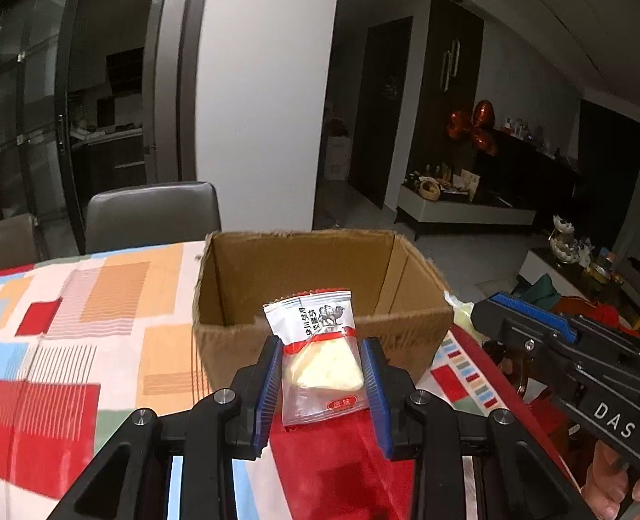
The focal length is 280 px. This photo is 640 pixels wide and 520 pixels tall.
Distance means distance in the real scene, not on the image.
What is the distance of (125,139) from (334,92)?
8.707 ft

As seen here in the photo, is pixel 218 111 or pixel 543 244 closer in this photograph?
pixel 218 111

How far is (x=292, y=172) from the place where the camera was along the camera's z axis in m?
1.357

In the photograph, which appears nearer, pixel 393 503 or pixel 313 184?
pixel 393 503

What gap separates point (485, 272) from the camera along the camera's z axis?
206.7 centimetres

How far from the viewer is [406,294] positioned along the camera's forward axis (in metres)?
0.336

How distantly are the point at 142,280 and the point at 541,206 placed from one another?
164.03 inches

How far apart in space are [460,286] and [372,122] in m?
2.069

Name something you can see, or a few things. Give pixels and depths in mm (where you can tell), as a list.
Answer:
- clear-and-white snack packet (320,350)
- open cardboard box (302,270): 351 mm

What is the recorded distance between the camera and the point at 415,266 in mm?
316

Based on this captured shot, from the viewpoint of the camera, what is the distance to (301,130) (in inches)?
49.34

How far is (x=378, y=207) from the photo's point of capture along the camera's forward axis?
9.788 feet

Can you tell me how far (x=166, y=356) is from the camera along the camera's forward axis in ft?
1.071

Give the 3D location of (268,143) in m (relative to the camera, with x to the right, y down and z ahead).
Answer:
(-0.242, -0.552, 1.238)

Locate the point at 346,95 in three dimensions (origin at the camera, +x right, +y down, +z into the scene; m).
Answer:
(0.338, -2.134, 3.204)

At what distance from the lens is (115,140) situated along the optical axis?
2.365 meters

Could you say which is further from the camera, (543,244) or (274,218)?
(543,244)

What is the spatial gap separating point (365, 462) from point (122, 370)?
32.5 centimetres
